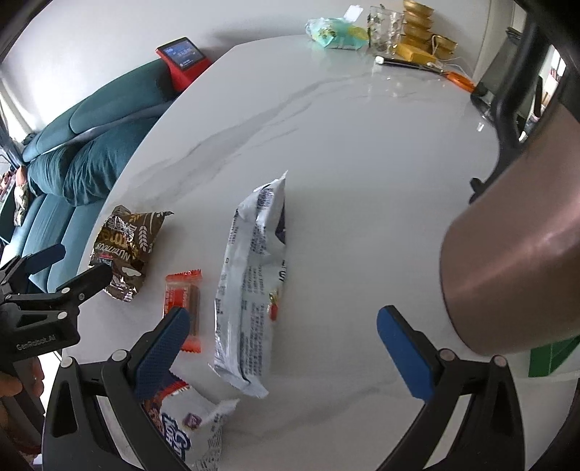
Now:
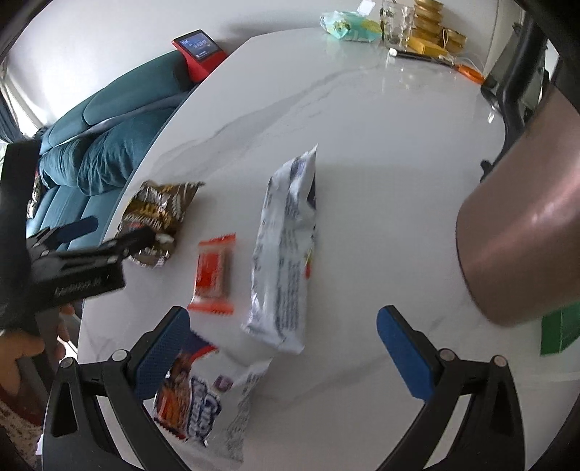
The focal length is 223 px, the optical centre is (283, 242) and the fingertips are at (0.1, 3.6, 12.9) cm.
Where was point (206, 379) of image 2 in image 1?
[176, 416]
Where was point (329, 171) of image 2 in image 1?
[303, 195]
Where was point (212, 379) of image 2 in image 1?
[181, 416]
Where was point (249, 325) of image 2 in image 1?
[216, 364]
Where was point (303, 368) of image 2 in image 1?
[272, 406]
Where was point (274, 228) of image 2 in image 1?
[238, 265]
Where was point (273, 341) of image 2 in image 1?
[237, 384]
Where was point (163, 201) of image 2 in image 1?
[130, 232]
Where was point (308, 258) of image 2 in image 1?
[273, 299]
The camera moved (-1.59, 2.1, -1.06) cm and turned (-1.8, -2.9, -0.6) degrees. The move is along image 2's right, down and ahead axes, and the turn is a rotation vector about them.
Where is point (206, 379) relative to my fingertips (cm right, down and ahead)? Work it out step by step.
Same point in image 1: (176, 416)
Lens distortion: too large to triangulate
Depth by eye: about 11.1 cm
Right of the camera: about -4.6 cm
Down from the camera: about 8.3 cm
From the fingertips = (right, down, depth) - fingertips = (-4.6, 8.3, 11.1) - (0.1, 3.6, 12.9) = (-4.7, 4.7, -1.8) cm
Between the fingers? no
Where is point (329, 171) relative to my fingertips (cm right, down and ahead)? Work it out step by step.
Same point in image 1: (303, 195)
Lens distortion: too large to triangulate
Depth by eye: about 20.0 cm
Right of the camera: about 4.3 cm
Down from the camera: about -6.7 cm
From the fingertips = (right, down, depth) - fingertips = (4.3, -6.7, 20.0) - (0.1, 3.6, 12.9) = (4.2, -10.3, 7.1) cm
Between the fingers? no
